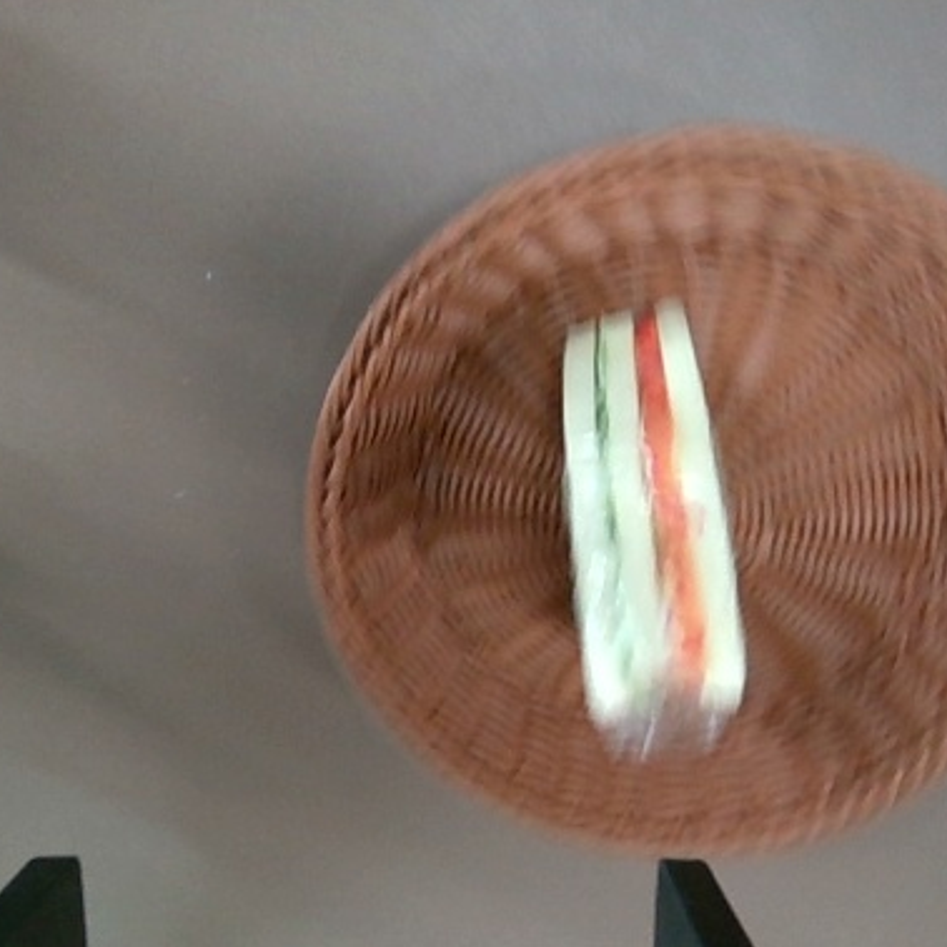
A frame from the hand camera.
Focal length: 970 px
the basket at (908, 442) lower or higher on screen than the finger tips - Higher.
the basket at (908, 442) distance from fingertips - 31 cm.
